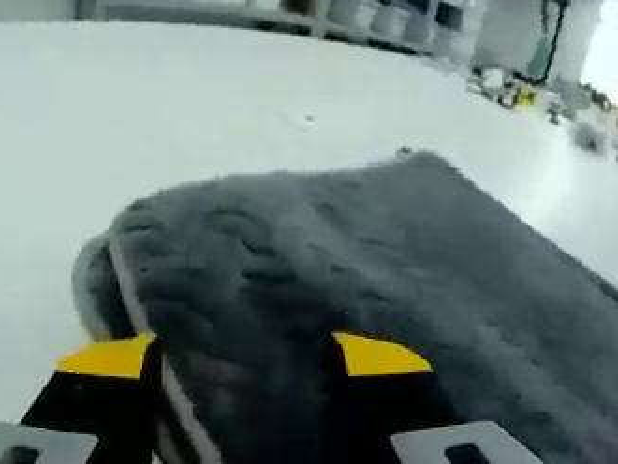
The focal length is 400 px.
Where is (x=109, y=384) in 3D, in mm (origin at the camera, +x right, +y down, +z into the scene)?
(-45, 38, 81)

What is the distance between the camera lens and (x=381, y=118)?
559 mm

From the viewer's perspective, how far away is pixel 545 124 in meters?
1.194

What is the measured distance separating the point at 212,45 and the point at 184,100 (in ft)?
1.192

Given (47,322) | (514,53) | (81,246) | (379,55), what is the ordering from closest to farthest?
1. (47,322)
2. (81,246)
3. (379,55)
4. (514,53)

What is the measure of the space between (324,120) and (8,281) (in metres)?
0.400

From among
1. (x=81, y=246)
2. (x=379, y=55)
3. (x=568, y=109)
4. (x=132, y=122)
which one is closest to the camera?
(x=81, y=246)

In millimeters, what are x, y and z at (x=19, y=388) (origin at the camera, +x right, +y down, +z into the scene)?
(-107, 68, 117)

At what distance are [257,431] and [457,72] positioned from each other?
1650 millimetres

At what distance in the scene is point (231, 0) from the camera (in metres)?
2.169

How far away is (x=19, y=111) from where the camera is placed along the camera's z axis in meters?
0.285

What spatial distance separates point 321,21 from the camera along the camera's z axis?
241.3cm

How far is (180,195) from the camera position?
220mm

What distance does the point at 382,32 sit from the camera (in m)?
3.115

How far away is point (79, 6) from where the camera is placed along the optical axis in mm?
1798

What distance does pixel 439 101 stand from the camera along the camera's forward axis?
2.679ft

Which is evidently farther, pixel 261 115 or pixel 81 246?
pixel 261 115

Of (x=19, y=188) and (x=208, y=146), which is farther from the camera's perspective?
(x=208, y=146)

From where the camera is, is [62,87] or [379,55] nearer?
[62,87]

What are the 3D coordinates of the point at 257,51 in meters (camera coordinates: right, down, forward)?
(-0.097, -0.365, 0.744)

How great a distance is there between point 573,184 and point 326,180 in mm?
583

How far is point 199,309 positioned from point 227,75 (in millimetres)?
460

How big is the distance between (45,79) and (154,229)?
32.5 centimetres
